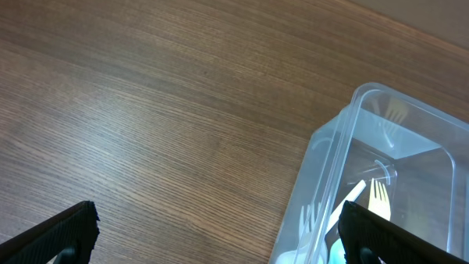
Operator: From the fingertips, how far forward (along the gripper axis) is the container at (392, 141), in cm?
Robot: 16.6 cm.
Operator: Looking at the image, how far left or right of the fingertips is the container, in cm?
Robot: 18.7 cm right.
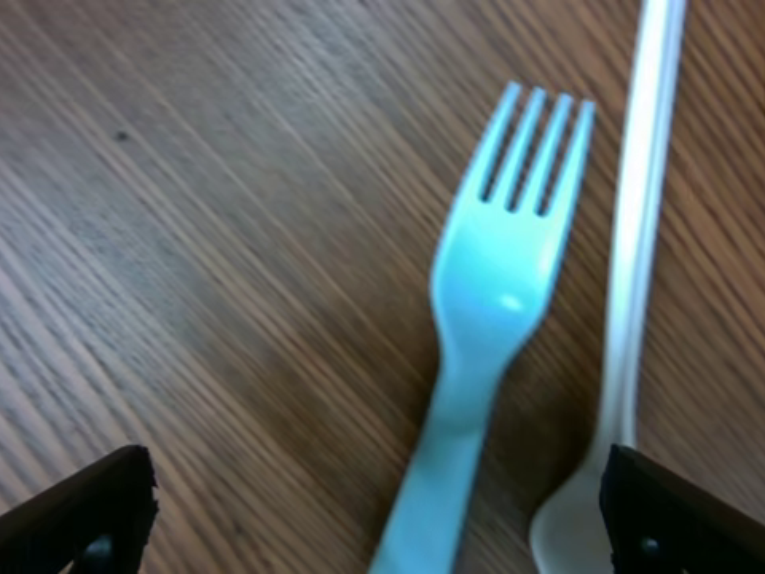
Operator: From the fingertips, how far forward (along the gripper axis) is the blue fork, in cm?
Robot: 3.6 cm.
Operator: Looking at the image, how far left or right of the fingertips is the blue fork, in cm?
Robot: 2.8 cm right.
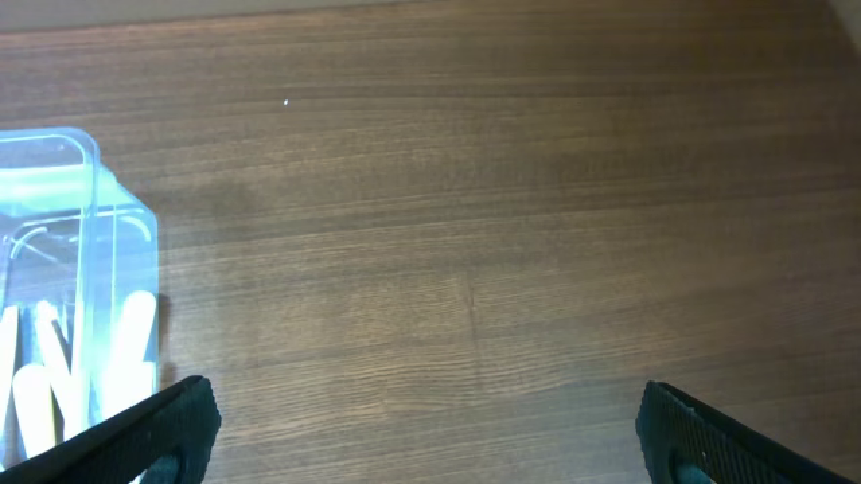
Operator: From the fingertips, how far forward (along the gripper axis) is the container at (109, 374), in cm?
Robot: 16.4 cm.
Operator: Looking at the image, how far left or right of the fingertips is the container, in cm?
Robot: 22.4 cm left.
